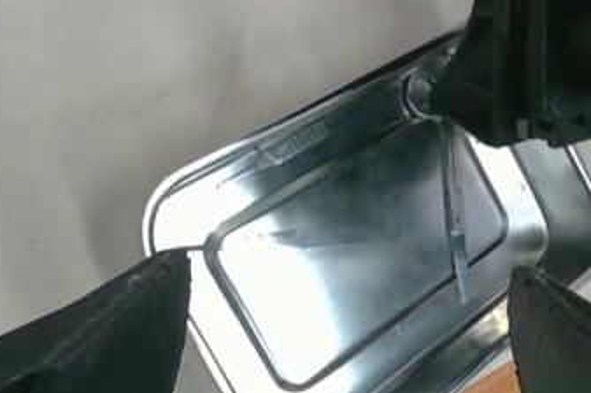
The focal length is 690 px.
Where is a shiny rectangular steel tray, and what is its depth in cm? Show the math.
Pixel: (335, 328)
Opposite edges: (310, 109), (460, 387)
Apparent size = sqrt((460 - 310)^2 + (387 - 109)^2) = 316 px
Real size: about 16.6 cm
Depth = focal length * real size / apparent size = 690 * 16.6 / 316 = 36.2 cm
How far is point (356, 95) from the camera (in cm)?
38.0
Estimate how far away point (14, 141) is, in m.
0.300
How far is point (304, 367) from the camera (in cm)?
34.6
